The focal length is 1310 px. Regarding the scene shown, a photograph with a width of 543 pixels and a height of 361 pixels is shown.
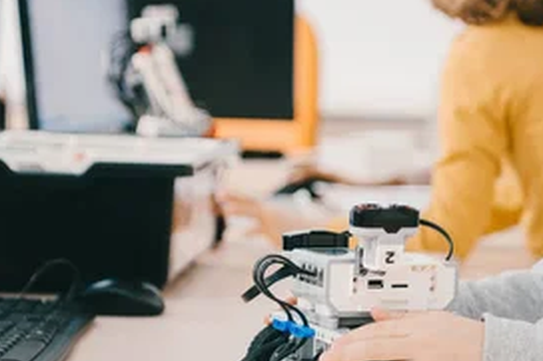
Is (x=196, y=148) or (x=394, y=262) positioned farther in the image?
(x=196, y=148)

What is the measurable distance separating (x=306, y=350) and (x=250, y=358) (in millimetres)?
64

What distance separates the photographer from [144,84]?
245 cm

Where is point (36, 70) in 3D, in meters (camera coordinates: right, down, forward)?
(-0.35, -0.16, 1.94)

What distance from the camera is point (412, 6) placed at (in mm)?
4635

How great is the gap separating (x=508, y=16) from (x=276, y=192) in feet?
2.60

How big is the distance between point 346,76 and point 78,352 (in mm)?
3466

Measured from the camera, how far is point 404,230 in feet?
3.36

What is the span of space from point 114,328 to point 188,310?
129 millimetres

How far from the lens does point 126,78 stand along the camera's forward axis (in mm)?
2450

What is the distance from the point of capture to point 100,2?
2.33 m

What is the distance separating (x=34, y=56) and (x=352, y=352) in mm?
1059

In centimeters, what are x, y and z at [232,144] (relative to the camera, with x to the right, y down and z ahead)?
(-6, -5, 197)

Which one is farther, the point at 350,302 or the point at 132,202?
the point at 132,202

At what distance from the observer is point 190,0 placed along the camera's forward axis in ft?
10.7

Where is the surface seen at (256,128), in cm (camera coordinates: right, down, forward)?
(-4, -14, 359)

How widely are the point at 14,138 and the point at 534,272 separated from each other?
0.76m

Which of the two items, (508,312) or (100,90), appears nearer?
(508,312)

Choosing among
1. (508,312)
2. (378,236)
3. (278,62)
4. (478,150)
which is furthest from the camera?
(278,62)

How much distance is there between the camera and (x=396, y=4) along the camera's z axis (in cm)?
464

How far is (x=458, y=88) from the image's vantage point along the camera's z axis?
1990 mm

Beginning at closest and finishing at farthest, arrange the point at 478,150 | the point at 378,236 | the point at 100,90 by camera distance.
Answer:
the point at 378,236, the point at 478,150, the point at 100,90

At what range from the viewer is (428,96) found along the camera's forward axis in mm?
4674
